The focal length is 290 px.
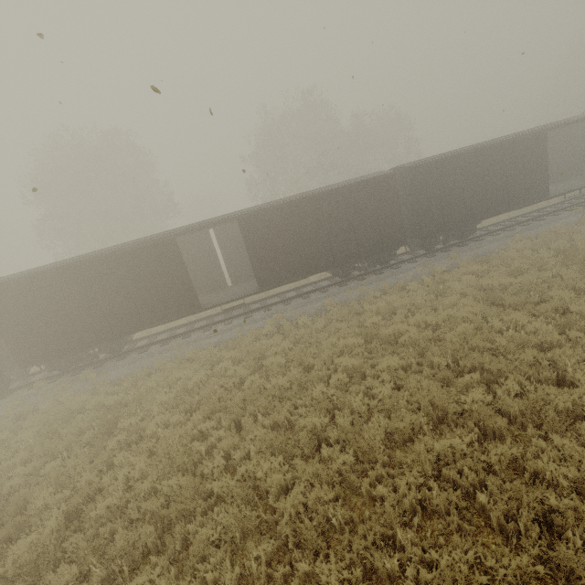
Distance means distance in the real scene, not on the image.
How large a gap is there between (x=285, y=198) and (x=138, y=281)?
7.65m

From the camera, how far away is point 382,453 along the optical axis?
19.3 feet

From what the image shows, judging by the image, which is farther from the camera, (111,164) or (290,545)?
(111,164)

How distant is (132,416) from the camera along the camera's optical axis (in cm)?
927

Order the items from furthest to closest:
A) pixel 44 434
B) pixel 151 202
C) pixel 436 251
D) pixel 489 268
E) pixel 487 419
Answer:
pixel 151 202, pixel 436 251, pixel 489 268, pixel 44 434, pixel 487 419

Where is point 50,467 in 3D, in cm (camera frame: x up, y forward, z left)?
(-466, 778, 643)

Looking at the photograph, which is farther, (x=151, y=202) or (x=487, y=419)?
(x=151, y=202)

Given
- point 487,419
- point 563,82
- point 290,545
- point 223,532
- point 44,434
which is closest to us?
point 290,545

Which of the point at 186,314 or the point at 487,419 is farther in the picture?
the point at 186,314

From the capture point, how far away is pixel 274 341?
1145 cm

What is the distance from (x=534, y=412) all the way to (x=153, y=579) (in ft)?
23.2

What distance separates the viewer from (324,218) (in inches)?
544

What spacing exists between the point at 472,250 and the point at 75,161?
3413 cm

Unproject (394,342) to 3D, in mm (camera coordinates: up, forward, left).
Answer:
(-1637, 9609, -3348)

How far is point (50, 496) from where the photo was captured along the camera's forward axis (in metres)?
6.50

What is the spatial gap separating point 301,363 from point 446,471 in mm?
5506

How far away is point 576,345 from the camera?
7039 mm

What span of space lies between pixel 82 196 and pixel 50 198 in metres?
3.00

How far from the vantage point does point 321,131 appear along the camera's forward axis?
1373 inches

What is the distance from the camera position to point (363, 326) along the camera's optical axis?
1098 centimetres

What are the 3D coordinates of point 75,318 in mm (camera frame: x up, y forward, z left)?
(-1116, 12531, 9301)

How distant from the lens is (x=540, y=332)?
7.76 metres

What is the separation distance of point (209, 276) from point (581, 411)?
15351 mm
